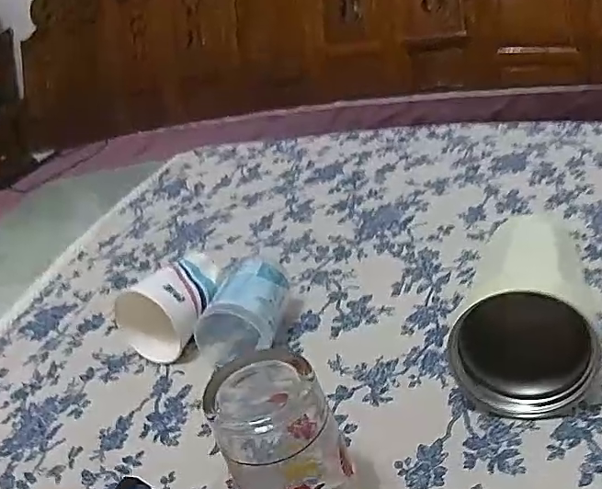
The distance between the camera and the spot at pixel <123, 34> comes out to one hundred seventy-three centimetres.
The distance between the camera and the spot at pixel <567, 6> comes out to one hundred nineteen centimetres.
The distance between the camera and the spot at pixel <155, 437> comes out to thirty-eight centimetres.
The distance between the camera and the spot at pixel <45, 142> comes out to two hundred centimetres.
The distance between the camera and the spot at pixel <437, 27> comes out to one hundred thirty-four centimetres.
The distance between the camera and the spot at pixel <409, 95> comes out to one hundred forty centimetres.
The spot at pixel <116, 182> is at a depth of ninety-six centimetres.
